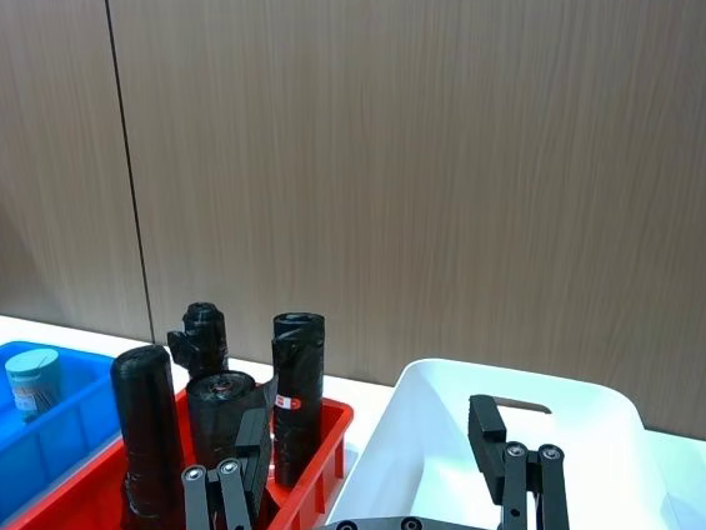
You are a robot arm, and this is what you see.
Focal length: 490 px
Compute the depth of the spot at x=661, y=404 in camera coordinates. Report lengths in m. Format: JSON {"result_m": 0.540}
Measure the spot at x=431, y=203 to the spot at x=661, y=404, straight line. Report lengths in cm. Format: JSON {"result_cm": 34.0}
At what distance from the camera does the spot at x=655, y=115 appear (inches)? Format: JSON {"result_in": 18.1}
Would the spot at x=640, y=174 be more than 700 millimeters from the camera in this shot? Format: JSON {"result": false}
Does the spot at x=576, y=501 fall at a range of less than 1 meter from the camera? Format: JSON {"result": true}
